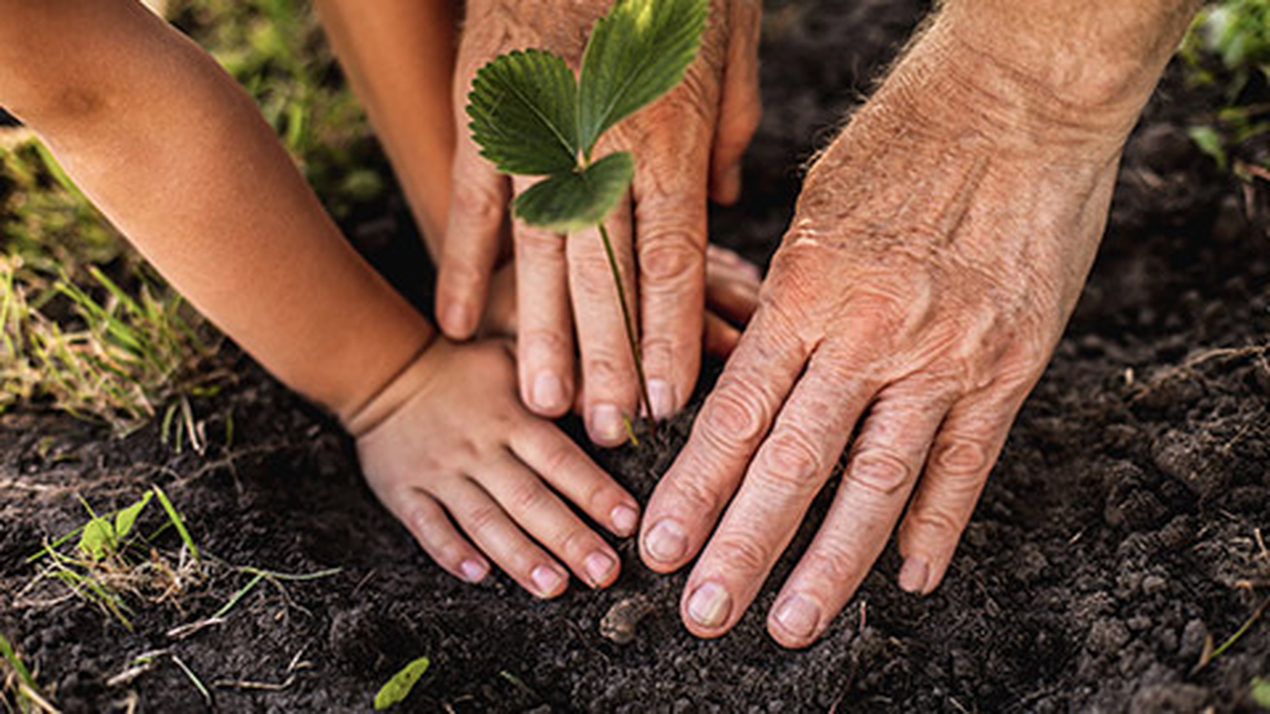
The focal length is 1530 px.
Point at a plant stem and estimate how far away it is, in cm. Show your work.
Pixel: (631, 329)
Edge pixels: (601, 223), (654, 435)
Size in the image = √((654 - 601)² + (435 - 223)²) = 219 px
True size ≈ 7.5 cm
Depth = focal length × true size / size in the image = 1530 × 7.5 / 219 = 52.4 cm
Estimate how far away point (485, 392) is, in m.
0.646
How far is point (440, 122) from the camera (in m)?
0.684
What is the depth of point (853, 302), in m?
0.540
